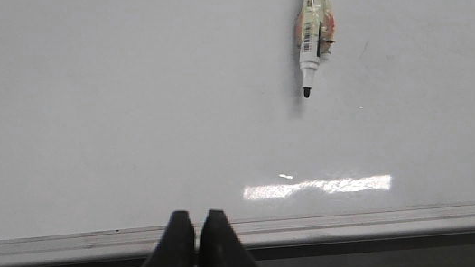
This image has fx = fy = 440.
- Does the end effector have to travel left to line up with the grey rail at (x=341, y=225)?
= No
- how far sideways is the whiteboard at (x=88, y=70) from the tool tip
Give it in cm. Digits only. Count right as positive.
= -8.3
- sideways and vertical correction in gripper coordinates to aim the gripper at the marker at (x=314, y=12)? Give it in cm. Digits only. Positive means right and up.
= +9.2, +2.7
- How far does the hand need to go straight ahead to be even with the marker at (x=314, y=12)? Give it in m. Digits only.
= 0.245
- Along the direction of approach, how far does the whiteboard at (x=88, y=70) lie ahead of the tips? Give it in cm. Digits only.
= 25.2
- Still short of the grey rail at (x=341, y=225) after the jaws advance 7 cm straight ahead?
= Yes
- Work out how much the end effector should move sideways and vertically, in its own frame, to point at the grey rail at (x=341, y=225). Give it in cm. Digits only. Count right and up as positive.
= +10.7, -11.4
